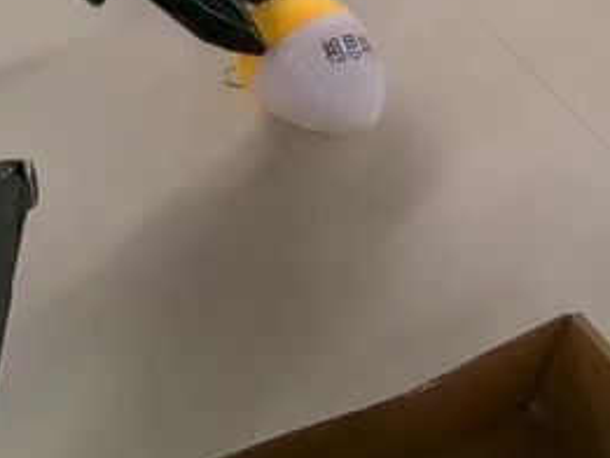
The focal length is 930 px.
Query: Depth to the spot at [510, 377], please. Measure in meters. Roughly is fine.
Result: Roughly 0.33 m
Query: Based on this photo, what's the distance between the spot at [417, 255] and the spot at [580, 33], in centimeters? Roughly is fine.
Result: Roughly 23 cm
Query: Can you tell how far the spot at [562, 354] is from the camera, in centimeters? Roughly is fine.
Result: Roughly 34 cm
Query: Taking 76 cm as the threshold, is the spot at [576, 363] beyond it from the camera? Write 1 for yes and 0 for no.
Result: 0
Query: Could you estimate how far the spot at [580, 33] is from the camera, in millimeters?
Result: Roughly 560 mm
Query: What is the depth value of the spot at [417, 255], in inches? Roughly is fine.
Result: Roughly 17 in
